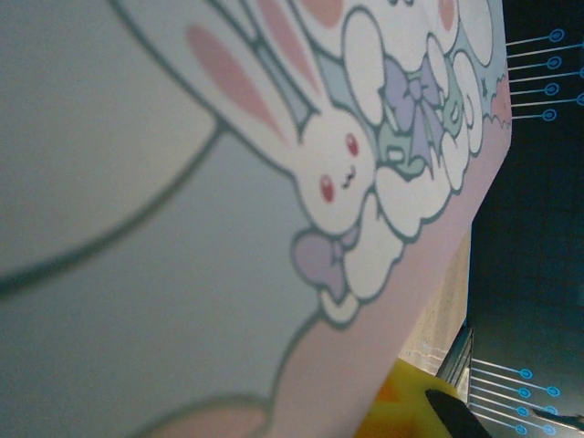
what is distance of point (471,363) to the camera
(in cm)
65.3 centimeters.
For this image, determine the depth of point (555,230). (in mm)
546 millimeters, roughly.
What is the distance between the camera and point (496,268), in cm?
About 60.3 centimeters from the camera.
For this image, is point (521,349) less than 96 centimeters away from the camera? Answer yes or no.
Yes.
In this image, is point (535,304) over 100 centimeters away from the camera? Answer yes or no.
No.
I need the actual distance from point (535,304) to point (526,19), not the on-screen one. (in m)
0.444 meters or so.
